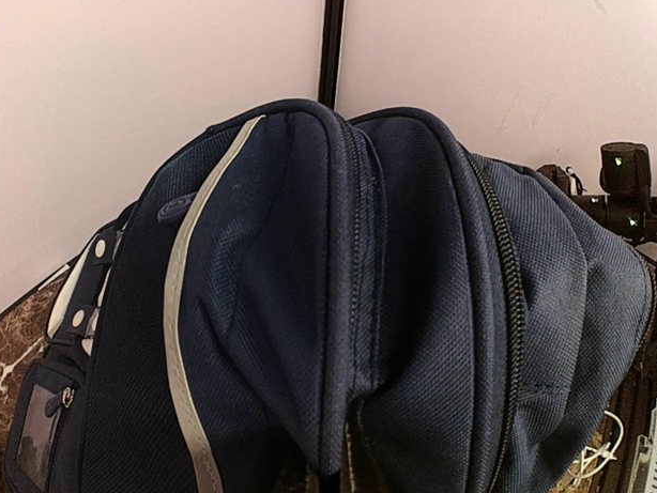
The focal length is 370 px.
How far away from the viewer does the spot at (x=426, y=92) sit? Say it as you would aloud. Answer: Twenty-seven inches
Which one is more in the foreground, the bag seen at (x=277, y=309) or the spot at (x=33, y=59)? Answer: The bag seen at (x=277, y=309)
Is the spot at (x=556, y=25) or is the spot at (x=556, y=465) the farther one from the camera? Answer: The spot at (x=556, y=25)
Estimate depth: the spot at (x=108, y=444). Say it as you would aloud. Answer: Four inches
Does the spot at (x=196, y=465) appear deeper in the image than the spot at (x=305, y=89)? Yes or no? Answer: No
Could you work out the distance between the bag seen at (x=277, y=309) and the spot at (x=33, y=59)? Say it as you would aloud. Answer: Eighteen inches
